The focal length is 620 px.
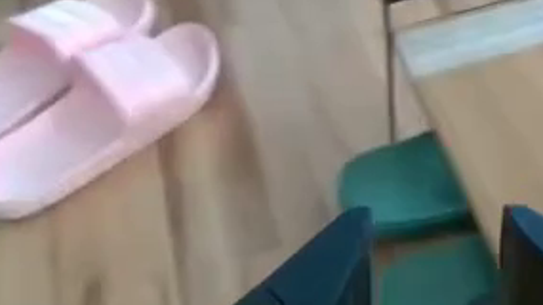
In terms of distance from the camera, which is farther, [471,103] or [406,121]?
[406,121]

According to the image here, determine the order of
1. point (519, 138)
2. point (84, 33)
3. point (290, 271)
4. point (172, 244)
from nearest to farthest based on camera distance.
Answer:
point (290, 271) → point (519, 138) → point (172, 244) → point (84, 33)

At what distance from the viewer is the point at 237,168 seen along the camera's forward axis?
0.566 meters

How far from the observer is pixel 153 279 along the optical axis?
0.517 m

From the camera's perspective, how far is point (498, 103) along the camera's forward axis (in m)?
0.375

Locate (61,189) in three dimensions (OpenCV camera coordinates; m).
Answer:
(-0.175, 0.031, 0.570)

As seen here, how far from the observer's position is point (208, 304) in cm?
49.5

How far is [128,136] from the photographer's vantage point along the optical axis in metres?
0.575

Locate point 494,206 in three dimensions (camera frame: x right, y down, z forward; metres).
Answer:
(0.126, 0.031, 0.334)

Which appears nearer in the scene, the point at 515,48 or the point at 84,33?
the point at 515,48

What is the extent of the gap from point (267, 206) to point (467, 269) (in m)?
0.179

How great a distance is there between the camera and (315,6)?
2.216ft

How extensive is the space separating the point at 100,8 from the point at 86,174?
20.1 centimetres

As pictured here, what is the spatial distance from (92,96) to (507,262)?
0.537 m

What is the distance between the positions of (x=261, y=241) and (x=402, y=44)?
0.203m

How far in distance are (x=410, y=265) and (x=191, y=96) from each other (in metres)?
0.266

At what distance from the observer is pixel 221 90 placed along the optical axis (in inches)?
24.65

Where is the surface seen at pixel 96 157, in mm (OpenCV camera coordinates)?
(-148, 3, 572)

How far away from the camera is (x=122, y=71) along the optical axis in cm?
58.8

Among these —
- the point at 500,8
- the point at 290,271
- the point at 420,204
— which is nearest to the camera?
the point at 290,271

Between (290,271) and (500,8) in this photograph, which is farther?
(500,8)

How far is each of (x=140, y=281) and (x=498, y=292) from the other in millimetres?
320

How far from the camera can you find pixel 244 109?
605mm
